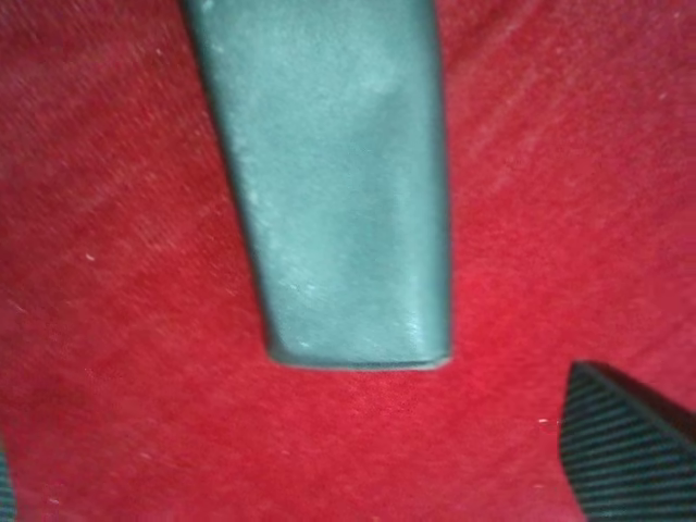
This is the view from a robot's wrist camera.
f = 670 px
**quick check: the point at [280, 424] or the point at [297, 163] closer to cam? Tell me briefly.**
It looks like the point at [297, 163] is nearer.

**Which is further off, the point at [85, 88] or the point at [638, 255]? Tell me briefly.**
Looks like the point at [638, 255].

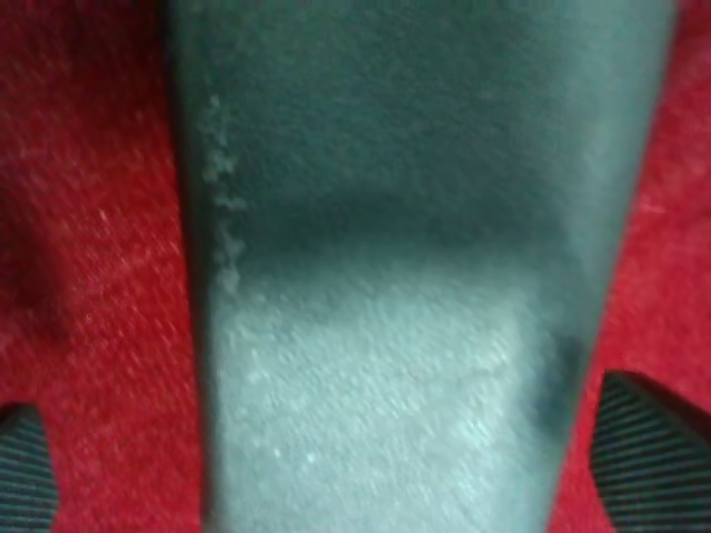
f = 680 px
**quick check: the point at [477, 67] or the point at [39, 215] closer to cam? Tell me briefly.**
It looks like the point at [477, 67] is nearer.

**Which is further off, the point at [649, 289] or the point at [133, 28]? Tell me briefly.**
Looks like the point at [649, 289].

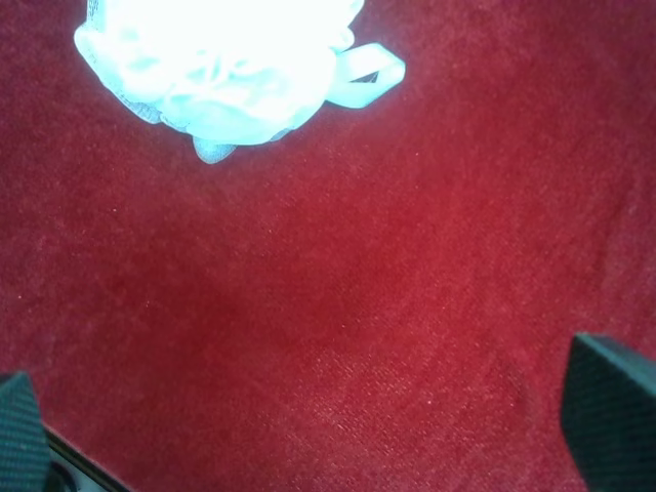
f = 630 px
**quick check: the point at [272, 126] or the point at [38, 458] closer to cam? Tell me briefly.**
It looks like the point at [38, 458] is nearer.

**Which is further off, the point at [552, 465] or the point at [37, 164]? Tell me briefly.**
Looks like the point at [37, 164].

